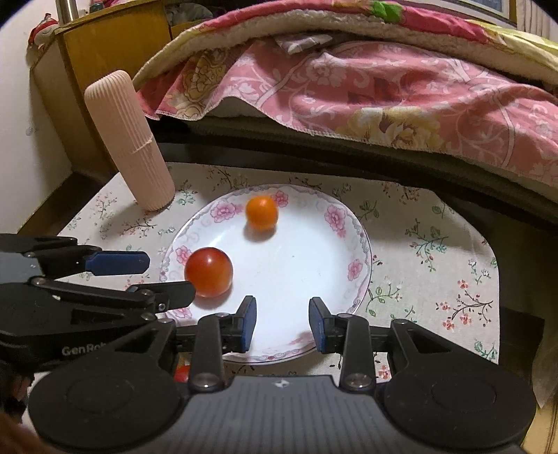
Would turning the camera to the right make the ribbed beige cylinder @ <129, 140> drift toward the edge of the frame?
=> yes
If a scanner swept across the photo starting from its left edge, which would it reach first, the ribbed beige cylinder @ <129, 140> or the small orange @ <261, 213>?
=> the ribbed beige cylinder
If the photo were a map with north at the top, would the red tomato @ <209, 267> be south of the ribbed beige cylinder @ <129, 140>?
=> yes
